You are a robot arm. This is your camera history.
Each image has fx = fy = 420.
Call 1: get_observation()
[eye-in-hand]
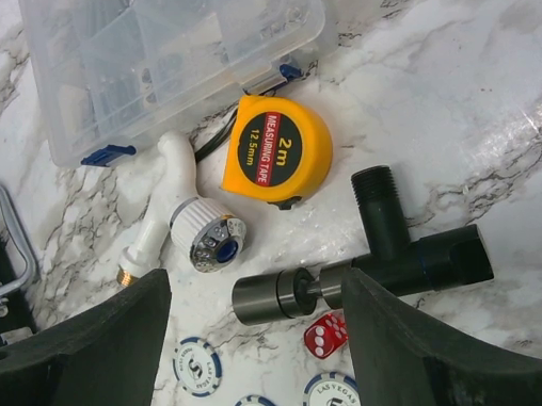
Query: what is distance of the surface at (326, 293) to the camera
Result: Approx. 20.7 centimetres
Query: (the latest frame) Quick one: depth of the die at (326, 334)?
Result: Approx. 21.5 centimetres
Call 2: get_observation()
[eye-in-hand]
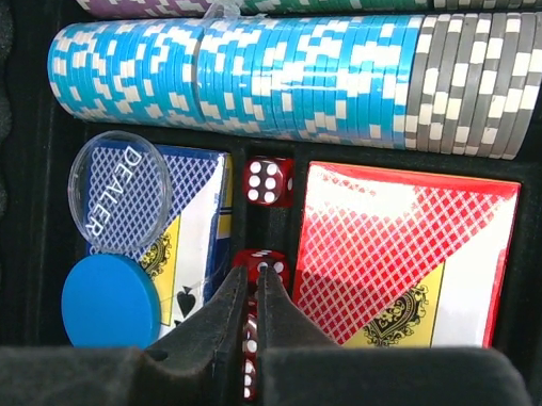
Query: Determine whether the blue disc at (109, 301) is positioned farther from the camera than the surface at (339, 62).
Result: Yes
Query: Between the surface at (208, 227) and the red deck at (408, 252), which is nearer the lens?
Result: The red deck at (408, 252)
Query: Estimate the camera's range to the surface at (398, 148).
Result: Approx. 13.2 centimetres
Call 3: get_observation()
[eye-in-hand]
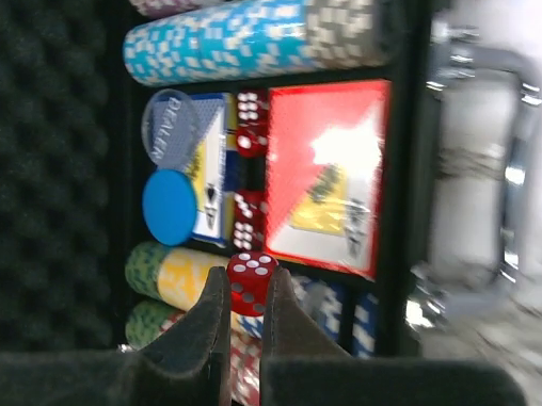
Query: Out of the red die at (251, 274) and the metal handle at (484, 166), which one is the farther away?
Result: The metal handle
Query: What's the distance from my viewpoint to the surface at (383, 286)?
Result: Approx. 18.2 centimetres
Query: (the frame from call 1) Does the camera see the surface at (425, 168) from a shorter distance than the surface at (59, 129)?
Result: Yes
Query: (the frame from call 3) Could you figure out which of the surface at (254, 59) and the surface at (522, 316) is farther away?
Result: The surface at (254, 59)
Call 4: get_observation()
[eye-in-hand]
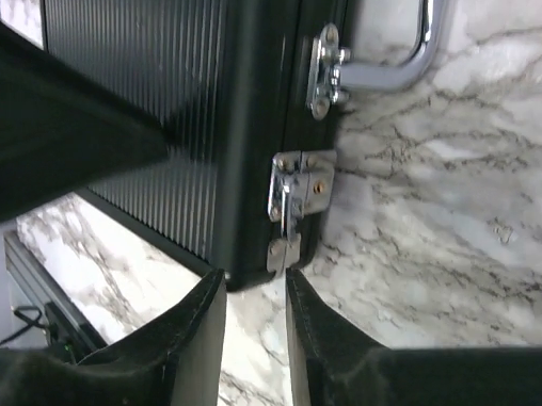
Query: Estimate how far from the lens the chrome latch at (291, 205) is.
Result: Approx. 17.6 centimetres
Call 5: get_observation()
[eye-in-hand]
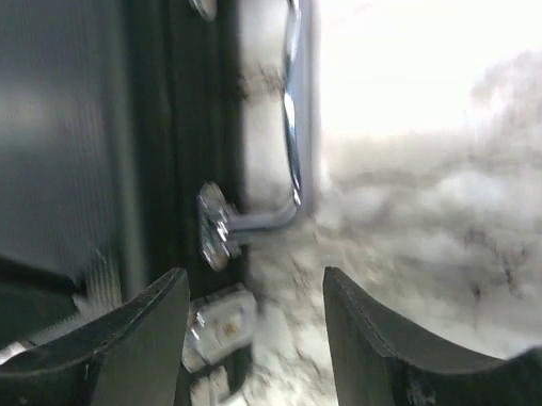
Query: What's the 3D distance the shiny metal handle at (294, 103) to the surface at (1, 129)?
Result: Approx. 16.7 centimetres
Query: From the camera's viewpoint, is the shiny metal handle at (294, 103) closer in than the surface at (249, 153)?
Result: Yes
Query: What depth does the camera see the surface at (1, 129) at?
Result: Approx. 22.9 centimetres
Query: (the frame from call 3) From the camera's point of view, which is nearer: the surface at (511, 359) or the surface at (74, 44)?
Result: The surface at (511, 359)
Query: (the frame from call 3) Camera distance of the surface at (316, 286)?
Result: Approx. 21.1 centimetres
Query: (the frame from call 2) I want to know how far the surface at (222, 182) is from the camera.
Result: Approx. 15.9 centimetres
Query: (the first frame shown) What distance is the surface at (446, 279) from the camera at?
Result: Approx. 18.1 centimetres
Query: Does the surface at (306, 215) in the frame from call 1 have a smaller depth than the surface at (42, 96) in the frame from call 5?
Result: No
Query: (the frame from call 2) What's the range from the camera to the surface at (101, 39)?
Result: Approx. 15.6 centimetres
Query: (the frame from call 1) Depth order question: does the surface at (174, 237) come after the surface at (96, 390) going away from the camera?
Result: Yes
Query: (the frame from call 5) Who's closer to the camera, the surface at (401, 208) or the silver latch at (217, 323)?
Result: The surface at (401, 208)
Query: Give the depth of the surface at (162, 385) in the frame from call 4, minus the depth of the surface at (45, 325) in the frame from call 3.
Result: -21.4 centimetres
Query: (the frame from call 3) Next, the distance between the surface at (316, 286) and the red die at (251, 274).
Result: Approx. 8.6 centimetres
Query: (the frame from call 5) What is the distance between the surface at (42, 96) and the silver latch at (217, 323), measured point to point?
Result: Approx. 13.1 centimetres
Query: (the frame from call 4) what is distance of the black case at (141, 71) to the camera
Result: Approx. 19.9 centimetres
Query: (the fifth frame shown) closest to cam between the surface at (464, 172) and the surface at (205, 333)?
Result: The surface at (464, 172)
